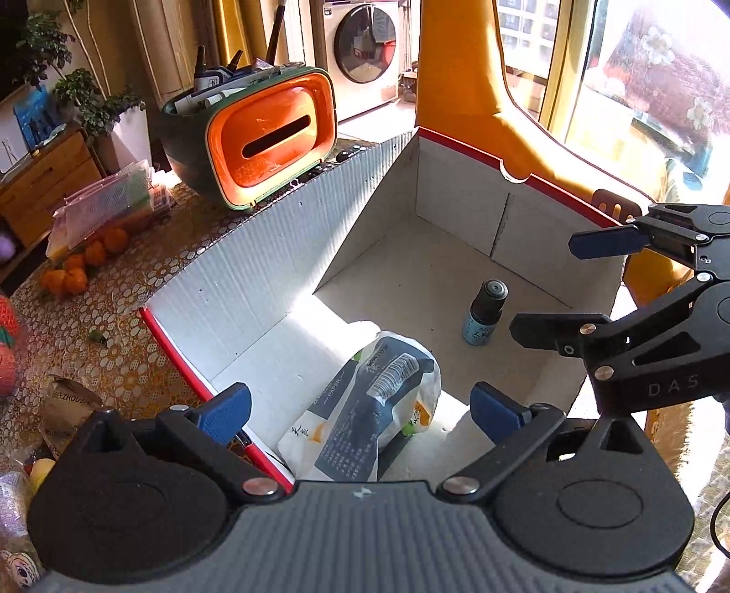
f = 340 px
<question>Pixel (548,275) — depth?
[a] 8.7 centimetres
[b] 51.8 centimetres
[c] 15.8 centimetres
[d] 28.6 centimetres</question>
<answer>[d]</answer>
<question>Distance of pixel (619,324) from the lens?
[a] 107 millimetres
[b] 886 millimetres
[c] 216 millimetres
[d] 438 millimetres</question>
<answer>[a]</answer>
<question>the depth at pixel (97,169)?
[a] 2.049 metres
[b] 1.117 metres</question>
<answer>[b]</answer>
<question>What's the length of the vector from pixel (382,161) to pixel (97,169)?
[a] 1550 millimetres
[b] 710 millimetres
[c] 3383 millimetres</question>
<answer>[a]</answer>
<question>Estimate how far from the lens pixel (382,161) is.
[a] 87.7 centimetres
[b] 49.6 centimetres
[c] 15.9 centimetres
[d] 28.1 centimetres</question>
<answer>[d]</answer>
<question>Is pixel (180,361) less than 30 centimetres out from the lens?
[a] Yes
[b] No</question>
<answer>[a]</answer>
